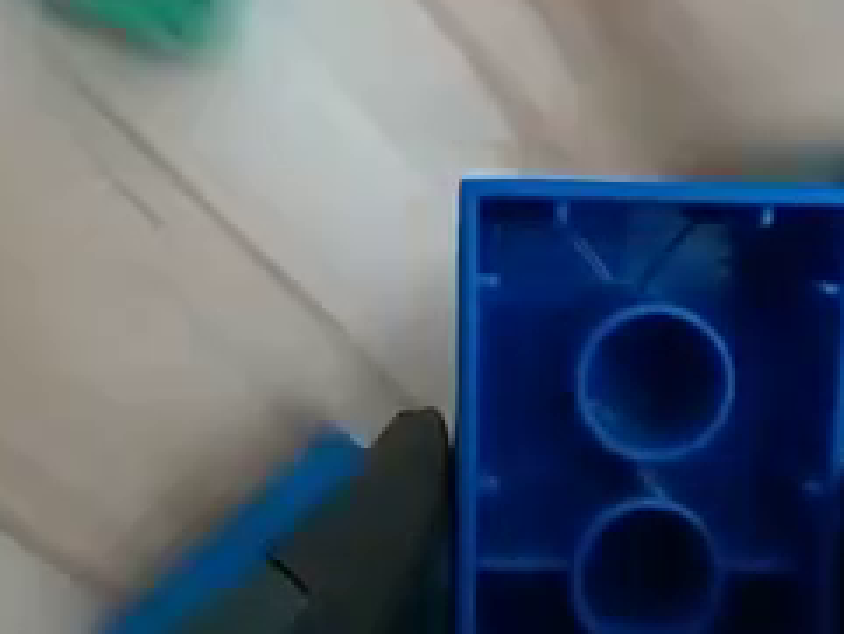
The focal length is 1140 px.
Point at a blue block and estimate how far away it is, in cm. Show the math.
Pixel: (660, 295)
Opposite edges: (459, 536), (830, 543)
Size in the image = √((830 - 459)² + (543 - 536)²) = 371 px
Physical size ≈ 2.8 cm
Distance = focal length · physical size / size in the image = 1140 · 2.8 / 371 = 8.6 cm
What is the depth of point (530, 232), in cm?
8.8
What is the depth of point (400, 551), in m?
0.077
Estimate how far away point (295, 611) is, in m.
0.068
